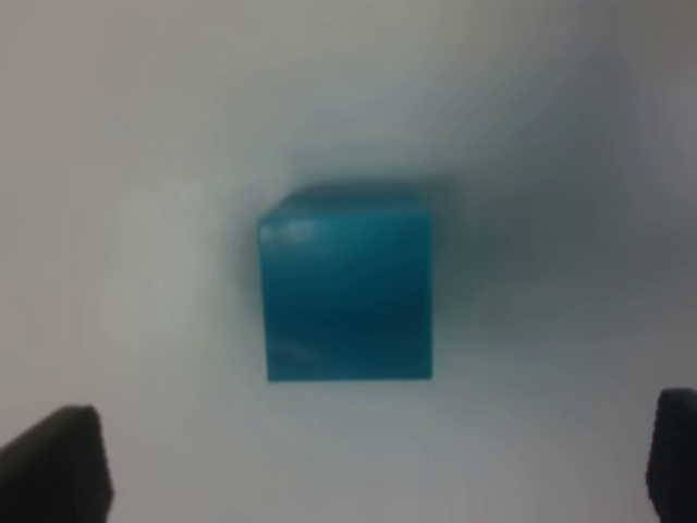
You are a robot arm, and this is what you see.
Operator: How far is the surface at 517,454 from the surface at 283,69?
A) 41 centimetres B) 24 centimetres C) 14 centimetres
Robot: C)
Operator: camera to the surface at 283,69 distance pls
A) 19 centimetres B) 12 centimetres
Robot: A)
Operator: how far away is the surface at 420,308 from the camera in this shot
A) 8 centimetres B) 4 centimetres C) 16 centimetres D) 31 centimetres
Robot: C)
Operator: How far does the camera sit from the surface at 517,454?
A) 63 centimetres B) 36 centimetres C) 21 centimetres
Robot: C)
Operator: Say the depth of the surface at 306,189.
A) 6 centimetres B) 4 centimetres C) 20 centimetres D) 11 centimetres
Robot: C)
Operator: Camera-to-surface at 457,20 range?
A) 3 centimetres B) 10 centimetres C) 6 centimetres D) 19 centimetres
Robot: D)
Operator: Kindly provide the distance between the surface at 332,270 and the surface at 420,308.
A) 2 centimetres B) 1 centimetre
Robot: A)
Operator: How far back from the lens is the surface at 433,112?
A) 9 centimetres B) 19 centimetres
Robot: B)
